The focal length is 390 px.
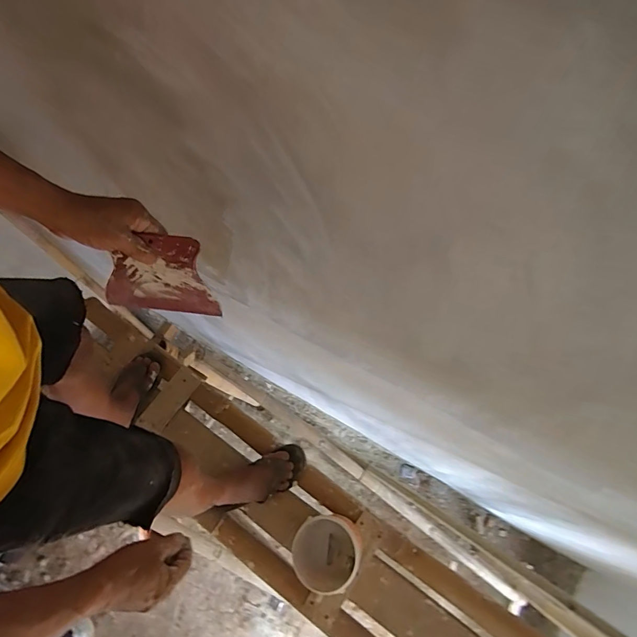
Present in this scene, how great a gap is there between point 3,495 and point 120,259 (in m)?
0.30

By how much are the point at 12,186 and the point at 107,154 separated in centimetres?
48.3

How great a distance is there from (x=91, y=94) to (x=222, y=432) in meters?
1.04

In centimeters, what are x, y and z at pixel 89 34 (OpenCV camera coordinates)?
(-29.7, -36.8, 50.7)

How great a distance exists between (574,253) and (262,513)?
99.7 centimetres

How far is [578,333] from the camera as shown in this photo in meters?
0.51

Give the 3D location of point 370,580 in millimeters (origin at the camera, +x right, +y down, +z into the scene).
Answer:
(132, 662, 993)

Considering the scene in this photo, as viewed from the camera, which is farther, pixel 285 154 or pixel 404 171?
pixel 285 154

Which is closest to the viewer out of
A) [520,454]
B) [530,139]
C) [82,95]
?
[530,139]

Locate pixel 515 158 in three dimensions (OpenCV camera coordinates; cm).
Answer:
(16.9, -13.8, 33.7)

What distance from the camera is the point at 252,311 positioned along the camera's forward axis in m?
1.32

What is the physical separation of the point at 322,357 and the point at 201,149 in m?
0.87

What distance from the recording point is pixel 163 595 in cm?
48.1

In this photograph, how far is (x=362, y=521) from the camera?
3.379ft

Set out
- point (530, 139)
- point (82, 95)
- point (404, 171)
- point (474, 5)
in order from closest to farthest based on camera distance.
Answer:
point (474, 5) → point (530, 139) → point (404, 171) → point (82, 95)

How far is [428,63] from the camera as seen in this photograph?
0.31 meters

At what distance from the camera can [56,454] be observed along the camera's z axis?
18.55 inches

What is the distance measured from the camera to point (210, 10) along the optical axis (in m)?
0.38

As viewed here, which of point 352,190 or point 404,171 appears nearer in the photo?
point 404,171

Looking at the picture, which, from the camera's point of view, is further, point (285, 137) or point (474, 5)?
point (285, 137)

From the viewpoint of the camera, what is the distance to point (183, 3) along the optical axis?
0.39 meters

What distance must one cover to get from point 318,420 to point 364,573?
1.91 meters

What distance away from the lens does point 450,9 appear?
0.26 m
